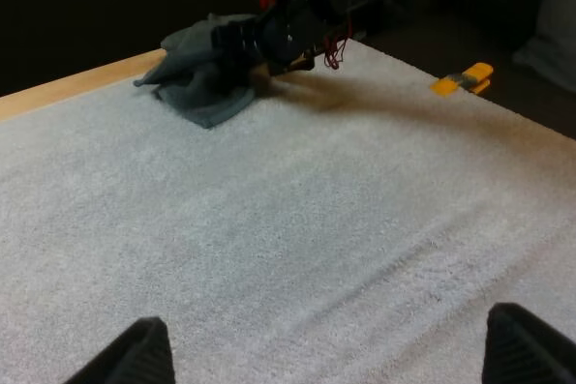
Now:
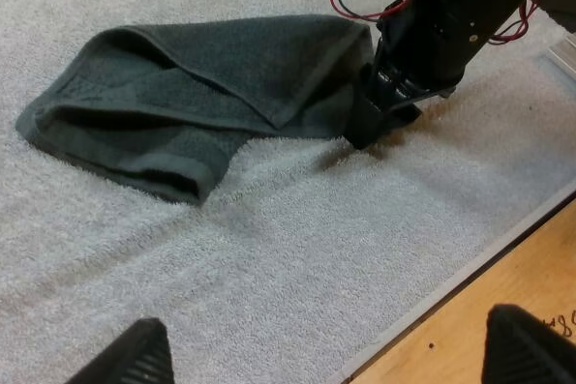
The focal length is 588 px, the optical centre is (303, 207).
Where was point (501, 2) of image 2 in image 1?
moved
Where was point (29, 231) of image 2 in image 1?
out of view
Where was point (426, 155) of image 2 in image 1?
hidden
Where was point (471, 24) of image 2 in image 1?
moved
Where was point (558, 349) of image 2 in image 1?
on the gripper
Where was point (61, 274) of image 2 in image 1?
out of view
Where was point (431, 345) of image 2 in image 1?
out of view
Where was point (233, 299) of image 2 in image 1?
out of view
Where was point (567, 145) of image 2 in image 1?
out of view
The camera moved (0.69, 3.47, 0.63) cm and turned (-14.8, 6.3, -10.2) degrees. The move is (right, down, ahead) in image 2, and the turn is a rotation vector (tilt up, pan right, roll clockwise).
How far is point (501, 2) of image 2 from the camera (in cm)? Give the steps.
In image 1: it moved, so can't triangulate
Estimated depth ~ 33.0 cm
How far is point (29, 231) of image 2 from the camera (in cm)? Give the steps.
In image 1: out of view, so can't triangulate
Estimated depth ~ 36.9 cm
